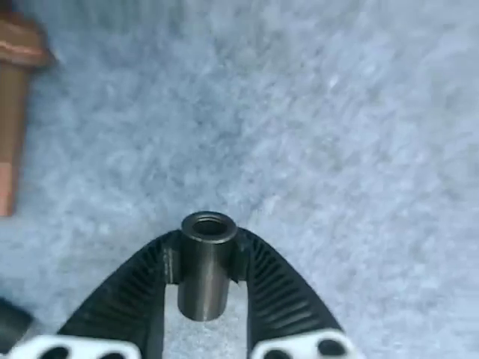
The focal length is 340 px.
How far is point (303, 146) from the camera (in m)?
0.124
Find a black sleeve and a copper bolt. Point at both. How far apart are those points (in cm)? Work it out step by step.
Black sleeve: pixel (205, 264), depth ≈ 11.2 cm
Copper bolt: pixel (14, 112), depth ≈ 11.6 cm
Gap across the image ≈ 8.3 cm
Depth gap = 11.6 − 11.2 = 0.4 cm
Straight-line distance = √(gap across the image² + depth gap²) = √(8.3² + 0.4²) = 8.3 cm
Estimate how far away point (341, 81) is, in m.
0.112
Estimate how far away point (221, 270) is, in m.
0.115
